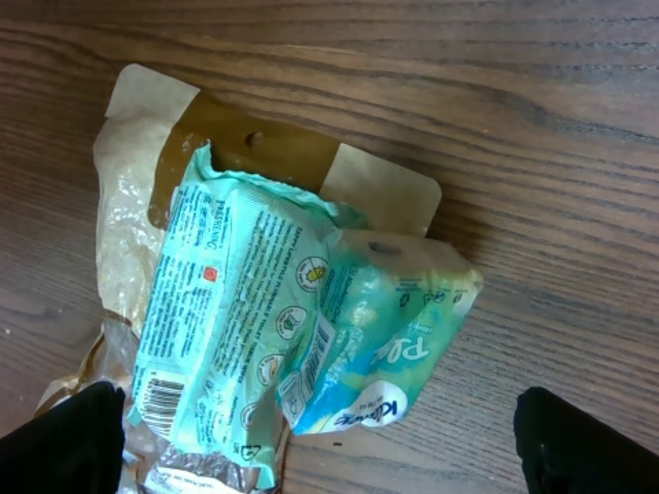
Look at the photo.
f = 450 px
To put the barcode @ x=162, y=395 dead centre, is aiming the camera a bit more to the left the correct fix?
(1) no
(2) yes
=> (2)
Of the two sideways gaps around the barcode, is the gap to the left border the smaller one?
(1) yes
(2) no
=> (1)
